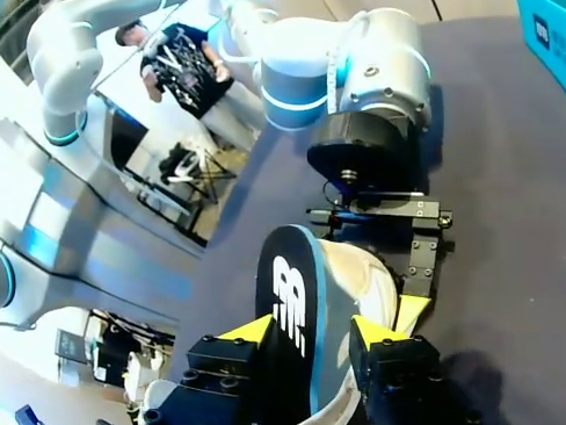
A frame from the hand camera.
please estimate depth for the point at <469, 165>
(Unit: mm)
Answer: 209 mm
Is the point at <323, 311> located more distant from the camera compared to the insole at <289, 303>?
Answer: No
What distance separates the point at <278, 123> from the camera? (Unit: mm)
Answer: 355 mm
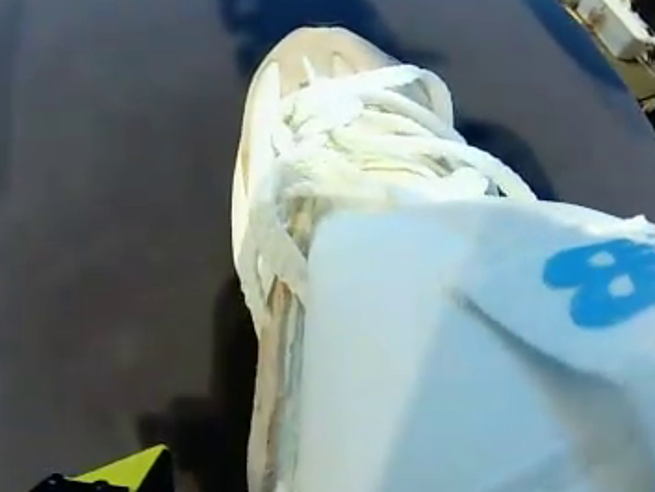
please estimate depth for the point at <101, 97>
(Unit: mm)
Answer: 209 mm
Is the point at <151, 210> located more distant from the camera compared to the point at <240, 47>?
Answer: No
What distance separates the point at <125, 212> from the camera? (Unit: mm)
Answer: 186 mm
